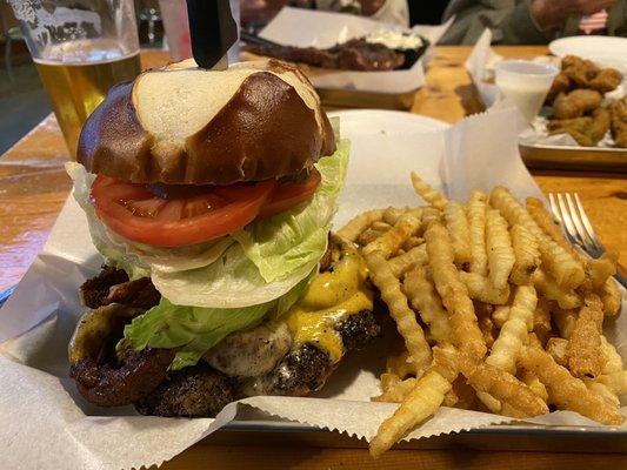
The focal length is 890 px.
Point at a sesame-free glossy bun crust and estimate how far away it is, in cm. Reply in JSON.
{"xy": [212, 129], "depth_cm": 37.8}
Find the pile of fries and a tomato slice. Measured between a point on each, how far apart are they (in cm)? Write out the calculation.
Pile of fries: at (488, 310), depth ≈ 44.1 cm
Tomato slice: at (178, 210), depth ≈ 39.3 cm
Gap in the image plane ≈ 15.5 cm
Depth gap = 44.1 - 39.3 = 4.8 cm
Total distance = √(gap in the image plane² + depth gap²) = √(15.5² + 4.8²) = 16.2 cm
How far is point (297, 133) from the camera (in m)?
0.396
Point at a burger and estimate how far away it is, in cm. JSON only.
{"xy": [215, 243], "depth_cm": 40.7}
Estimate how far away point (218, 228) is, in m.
0.389
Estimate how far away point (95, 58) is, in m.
0.605
